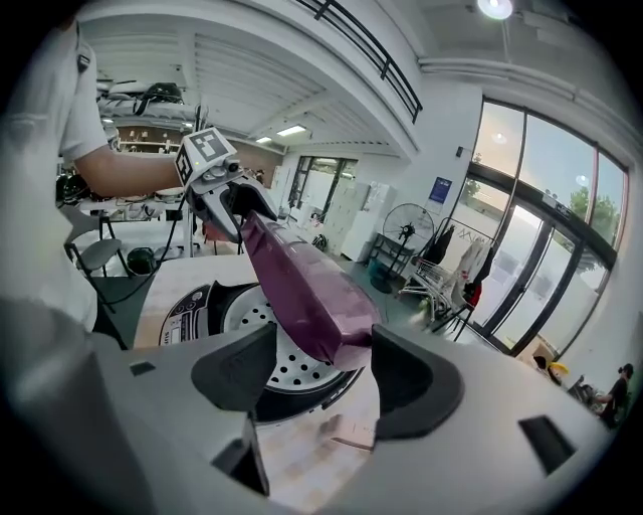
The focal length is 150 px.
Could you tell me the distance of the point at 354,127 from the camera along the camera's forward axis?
8.530 feet

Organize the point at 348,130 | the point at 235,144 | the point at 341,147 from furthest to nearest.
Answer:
1. the point at 235,144
2. the point at 341,147
3. the point at 348,130

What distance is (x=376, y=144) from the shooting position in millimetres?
3048

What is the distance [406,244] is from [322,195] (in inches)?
127.96

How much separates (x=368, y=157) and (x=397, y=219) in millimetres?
1770

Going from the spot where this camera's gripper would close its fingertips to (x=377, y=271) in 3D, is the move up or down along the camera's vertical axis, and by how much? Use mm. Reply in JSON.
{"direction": "down", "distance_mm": 292}

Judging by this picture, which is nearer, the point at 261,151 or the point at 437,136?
the point at 437,136

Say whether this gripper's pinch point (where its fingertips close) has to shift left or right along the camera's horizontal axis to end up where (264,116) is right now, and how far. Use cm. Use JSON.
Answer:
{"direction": "left", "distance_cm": 146.5}

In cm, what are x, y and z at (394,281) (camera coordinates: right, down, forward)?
(142.2, 56.2, 282.4)

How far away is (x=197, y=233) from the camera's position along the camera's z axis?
2.518 meters

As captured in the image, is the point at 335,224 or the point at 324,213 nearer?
the point at 335,224

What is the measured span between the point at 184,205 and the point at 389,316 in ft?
8.553

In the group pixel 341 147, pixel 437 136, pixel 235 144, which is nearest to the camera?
pixel 437 136

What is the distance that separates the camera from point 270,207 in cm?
27.1

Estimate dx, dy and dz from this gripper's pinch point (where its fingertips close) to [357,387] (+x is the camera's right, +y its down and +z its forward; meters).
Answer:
(0.104, 0.326, 0.232)

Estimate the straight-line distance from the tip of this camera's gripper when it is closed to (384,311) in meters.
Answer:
2.141

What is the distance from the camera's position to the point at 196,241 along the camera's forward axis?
2314 millimetres

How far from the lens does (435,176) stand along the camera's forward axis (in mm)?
2258

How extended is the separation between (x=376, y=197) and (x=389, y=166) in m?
0.854

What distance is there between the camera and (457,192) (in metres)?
2.031

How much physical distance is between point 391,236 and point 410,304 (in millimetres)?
1384

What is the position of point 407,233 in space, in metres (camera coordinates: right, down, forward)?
(1.271, -0.284, 2.099)

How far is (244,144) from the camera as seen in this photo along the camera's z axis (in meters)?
4.840

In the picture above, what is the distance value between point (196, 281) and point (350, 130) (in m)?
3.807

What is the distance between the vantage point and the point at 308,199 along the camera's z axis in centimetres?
494.5

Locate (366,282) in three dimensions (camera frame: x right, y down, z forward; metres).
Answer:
(0.744, 0.501, 2.512)

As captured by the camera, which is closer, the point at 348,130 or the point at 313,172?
the point at 348,130
